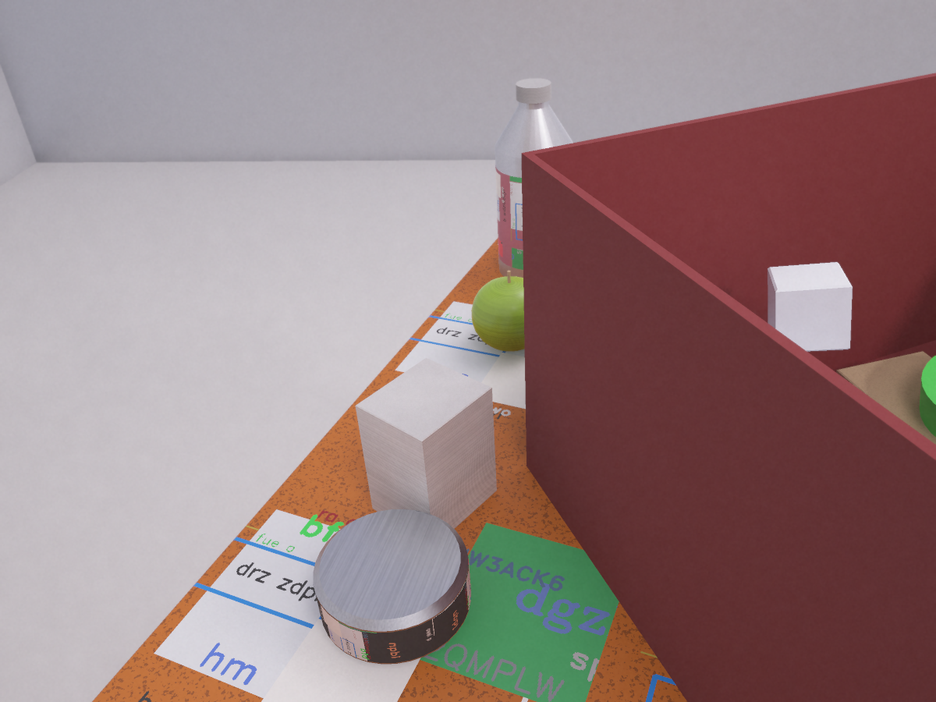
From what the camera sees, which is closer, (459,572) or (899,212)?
(459,572)

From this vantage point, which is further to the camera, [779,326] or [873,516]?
[779,326]

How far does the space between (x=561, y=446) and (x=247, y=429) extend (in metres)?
1.563

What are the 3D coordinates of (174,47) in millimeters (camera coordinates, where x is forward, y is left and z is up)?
(3221, 1190, 1228)

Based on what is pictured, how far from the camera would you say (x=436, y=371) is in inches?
19.31

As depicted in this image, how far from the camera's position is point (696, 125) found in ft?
1.455

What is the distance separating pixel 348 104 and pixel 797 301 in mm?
3065

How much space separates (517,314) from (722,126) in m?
0.222

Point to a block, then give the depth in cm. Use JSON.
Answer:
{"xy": [430, 443], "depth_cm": 44.4}

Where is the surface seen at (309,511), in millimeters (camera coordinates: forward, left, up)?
(516, 103, -104)

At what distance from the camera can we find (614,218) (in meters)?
0.345

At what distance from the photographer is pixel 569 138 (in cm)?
69.7

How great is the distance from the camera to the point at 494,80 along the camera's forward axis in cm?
313.3

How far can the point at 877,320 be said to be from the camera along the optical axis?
23.33 inches

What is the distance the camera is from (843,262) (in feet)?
1.790

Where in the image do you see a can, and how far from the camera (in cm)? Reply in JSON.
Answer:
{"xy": [393, 586], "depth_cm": 41.8}

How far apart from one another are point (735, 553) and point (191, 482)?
1633mm

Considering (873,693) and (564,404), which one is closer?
(873,693)

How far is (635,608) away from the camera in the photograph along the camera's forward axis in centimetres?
42.5
